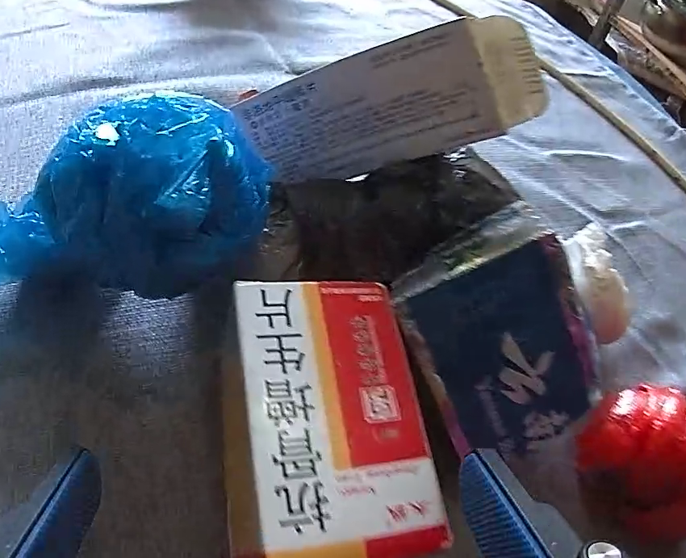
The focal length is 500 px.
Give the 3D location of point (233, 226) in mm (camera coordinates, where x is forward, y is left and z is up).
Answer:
(149, 33, 16)

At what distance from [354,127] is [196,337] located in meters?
0.099

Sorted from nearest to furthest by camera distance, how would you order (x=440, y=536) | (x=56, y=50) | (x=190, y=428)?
(x=440, y=536) < (x=190, y=428) < (x=56, y=50)

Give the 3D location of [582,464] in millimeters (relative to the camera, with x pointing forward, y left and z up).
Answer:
(173, -98, -71)

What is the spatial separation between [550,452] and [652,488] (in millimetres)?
48

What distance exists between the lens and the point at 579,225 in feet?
0.903

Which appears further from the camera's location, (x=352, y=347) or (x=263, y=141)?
(x=263, y=141)

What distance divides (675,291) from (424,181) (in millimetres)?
208

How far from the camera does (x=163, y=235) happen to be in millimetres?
129

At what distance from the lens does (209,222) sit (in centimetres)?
14.2

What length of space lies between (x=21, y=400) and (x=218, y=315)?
0.269 ft

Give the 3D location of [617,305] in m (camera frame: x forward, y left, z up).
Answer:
(0.194, -0.122, -0.009)

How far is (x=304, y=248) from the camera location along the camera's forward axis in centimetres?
17.3

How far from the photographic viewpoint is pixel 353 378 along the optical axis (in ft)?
0.428

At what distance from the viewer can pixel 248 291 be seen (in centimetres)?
13.7

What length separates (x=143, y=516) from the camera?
0.135m

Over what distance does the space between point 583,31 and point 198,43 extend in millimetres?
1292

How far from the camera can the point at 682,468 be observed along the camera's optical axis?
0.144 meters

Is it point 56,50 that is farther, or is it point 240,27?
point 240,27

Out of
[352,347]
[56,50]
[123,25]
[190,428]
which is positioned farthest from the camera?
[123,25]

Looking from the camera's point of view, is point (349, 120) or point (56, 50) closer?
point (349, 120)

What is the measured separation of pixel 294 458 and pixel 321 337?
3.5cm

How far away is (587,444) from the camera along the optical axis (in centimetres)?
16.8
